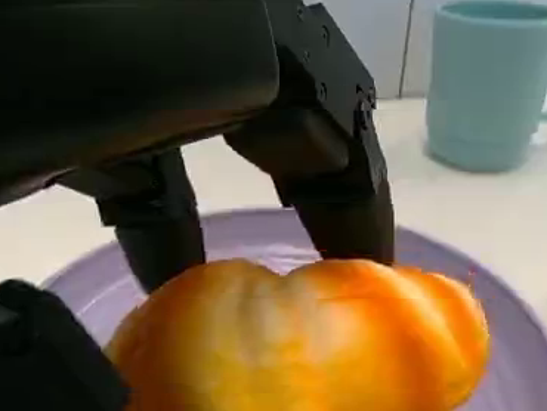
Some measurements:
the spot at pixel (490, 79) distance to camera:
32.9 centimeters
sensor-to-spot at pixel (484, 158) distance:
35.8 centimeters
depth reading for the spot at pixel (297, 247):
27.6 centimeters
the spot at pixel (485, 87) compared to the spot at pixel (308, 206), nearer:
the spot at pixel (308, 206)
the spot at pixel (194, 175) camera depth:
37.5 centimeters
the spot at pixel (524, 22) distance to camera:
30.8 centimeters
